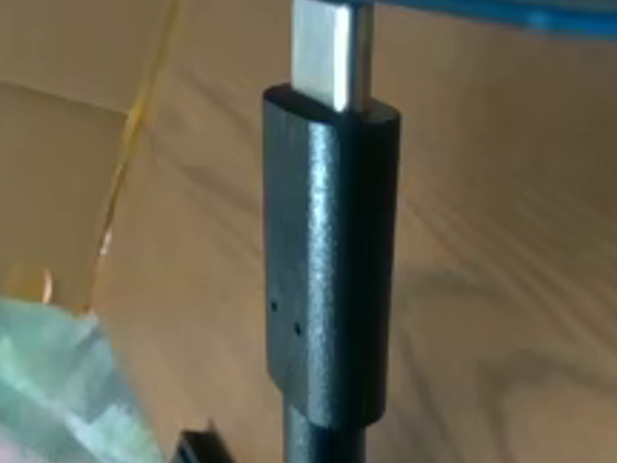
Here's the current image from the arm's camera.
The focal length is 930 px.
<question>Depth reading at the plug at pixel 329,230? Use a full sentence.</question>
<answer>From the lens, the plug at pixel 329,230 is about 7.8 cm away.</answer>
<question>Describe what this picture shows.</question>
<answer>A black cable connector with a metal tip is seen close up against a blurry brown background, with a blue edge at the top and something pale green at the lower left.</answer>
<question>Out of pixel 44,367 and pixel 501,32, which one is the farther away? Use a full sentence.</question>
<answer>Of pixel 44,367 and pixel 501,32, the camera is farther from pixel 44,367.</answer>
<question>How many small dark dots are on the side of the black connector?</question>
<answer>Two</answer>
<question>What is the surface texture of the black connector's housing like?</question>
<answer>Finely grained, with a slight sheen</answer>
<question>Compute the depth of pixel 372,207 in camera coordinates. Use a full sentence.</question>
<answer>From where the picture was taken, pixel 372,207 is about 7.8 cm away.</answer>
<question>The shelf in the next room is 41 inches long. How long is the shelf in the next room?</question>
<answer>41 inches</answer>
